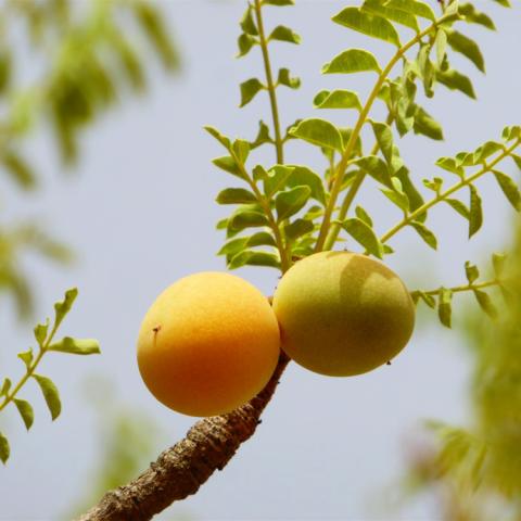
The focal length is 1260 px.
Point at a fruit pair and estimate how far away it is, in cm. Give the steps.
Pixel: (249, 332)
Endpoints: (138, 360), (409, 297)
Apparent span = sqrt((409 - 138)^2 + (360 - 297)^2) = 278 px
Physical span: about 7.0 cm
Depth = focal length * physical span / apparent span = 1260 * 7.0 / 278 = 31.7 cm
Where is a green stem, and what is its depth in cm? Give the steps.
Pixel: (356, 135)
Endpoints: (315, 250), (441, 17)
Apparent span = sqrt((441 - 315)^2 + (250 - 17)^2) = 265 px
Physical span: about 6.9 cm
Depth = focal length * physical span / apparent span = 1260 * 6.9 / 265 = 32.8 cm
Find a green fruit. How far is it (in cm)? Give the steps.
Pixel: (342, 313)
Endpoints: (272, 303), (414, 323)
Apparent span = sqrt((414 - 272)^2 + (323 - 303)^2) = 143 px
Physical span: about 3.6 cm
Depth = focal length * physical span / apparent span = 1260 * 3.6 / 143 = 31.7 cm
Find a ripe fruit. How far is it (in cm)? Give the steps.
Pixel: (207, 344)
Endpoints: (160, 401), (256, 289)
Apparent span = sqrt((256 - 160)^2 + (401 - 289)^2) = 148 px
Physical span: about 3.7 cm
Depth = focal length * physical span / apparent span = 1260 * 3.7 / 148 = 31.5 cm
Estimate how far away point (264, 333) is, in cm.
31.6
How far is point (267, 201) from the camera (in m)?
0.329
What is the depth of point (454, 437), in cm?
35.7
